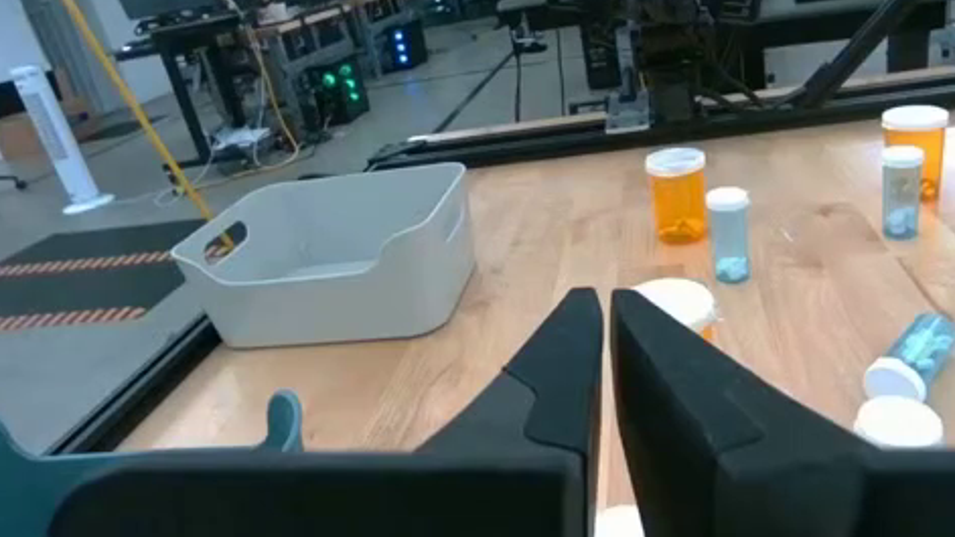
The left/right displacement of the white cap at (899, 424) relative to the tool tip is 111 millimeters to the right.
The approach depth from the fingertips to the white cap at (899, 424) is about 91 millimeters.
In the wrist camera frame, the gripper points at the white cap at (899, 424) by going down.
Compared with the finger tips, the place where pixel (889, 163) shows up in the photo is higher.
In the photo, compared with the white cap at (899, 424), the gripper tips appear higher.
